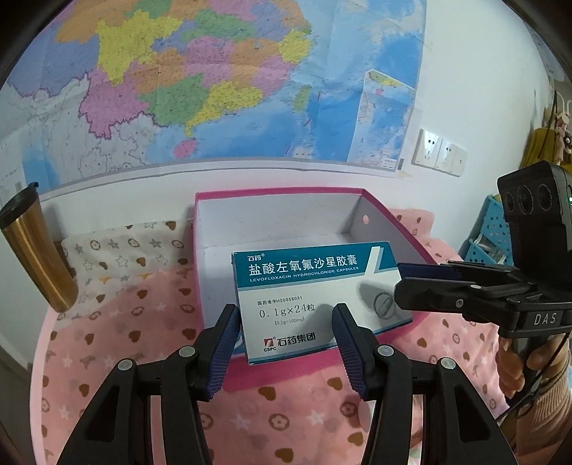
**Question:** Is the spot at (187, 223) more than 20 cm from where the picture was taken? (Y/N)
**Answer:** Y

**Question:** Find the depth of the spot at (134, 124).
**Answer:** ~23.1 cm

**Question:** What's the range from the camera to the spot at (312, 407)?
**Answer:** ~18.1 cm

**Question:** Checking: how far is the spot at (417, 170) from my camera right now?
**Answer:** ~43.7 cm

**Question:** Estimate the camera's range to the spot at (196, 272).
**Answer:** ~18.9 cm

